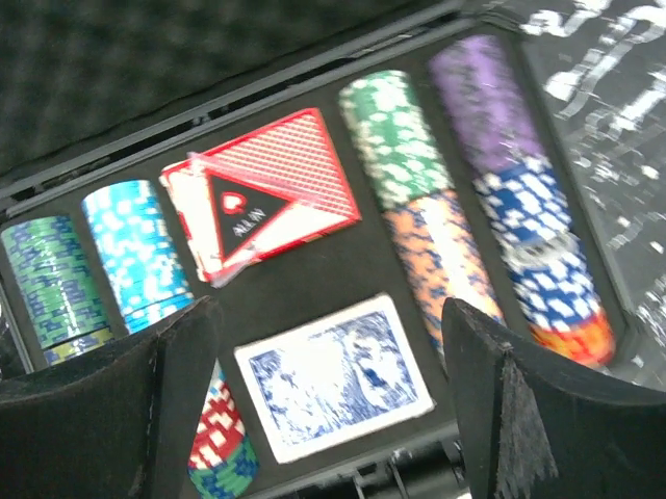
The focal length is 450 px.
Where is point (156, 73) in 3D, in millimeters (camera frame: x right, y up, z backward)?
(-97, 97, -252)

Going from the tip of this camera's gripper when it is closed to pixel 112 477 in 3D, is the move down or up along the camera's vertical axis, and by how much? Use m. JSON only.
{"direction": "down", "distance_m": 0.023}

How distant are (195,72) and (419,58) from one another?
4.88 inches

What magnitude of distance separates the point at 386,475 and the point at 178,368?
0.669ft

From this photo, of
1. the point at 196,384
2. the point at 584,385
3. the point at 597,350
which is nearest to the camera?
the point at 584,385

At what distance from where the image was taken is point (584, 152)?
28.4cm

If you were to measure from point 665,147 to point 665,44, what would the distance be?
66mm

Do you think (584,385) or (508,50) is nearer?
(584,385)

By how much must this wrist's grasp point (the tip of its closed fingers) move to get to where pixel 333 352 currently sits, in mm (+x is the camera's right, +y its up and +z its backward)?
(2, -36, -91)

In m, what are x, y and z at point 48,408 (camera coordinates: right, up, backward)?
(-0.041, -0.023, -0.066)

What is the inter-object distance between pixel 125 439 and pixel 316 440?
171mm

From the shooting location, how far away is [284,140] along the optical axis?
24.1cm

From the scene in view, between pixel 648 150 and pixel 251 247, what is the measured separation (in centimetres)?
25.8

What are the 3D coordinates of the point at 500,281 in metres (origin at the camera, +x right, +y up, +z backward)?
(0.089, -0.017, -0.237)

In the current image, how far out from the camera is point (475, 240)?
23.7 cm

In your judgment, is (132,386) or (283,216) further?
(283,216)

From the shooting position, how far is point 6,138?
0.26 m

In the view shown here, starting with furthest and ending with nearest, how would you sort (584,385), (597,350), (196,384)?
1. (597,350)
2. (196,384)
3. (584,385)

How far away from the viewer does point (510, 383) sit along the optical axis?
0.272 feet

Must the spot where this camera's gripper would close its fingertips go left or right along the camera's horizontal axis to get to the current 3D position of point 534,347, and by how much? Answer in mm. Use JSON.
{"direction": "right", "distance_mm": 45}

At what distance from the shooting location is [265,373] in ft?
0.80

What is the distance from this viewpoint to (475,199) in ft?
0.78

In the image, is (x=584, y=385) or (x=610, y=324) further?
(x=610, y=324)

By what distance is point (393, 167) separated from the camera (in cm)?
22.9

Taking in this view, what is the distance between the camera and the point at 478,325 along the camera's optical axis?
109 millimetres

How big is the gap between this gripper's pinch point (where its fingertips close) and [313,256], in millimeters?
99

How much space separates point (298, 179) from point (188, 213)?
0.06m
